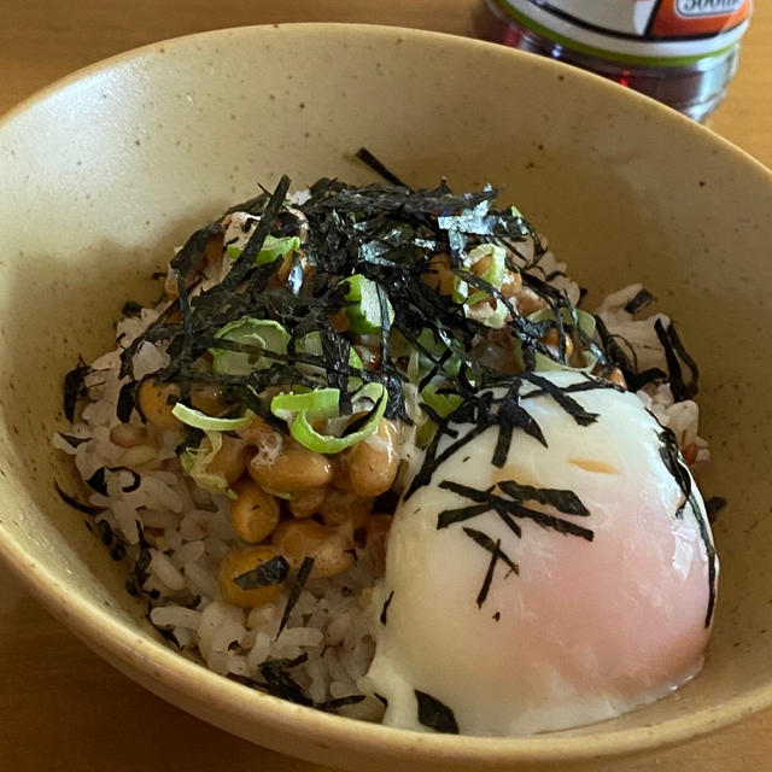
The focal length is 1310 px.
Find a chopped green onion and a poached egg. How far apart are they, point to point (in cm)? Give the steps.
Chopped green onion: at (327, 410), depth ≈ 20.9 cm
Poached egg: at (544, 574), depth ≈ 19.9 cm
Difference in the image plane ≈ 4.1 cm
Depth difference = 20.9 − 19.9 = 1.0 cm
Straight-line distance = √(difference in the image plane² + depth difference²) = √(4.1² + 1.0²) = 4.2 cm
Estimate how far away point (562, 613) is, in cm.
19.8
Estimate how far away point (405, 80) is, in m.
0.270
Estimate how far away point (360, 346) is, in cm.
22.4
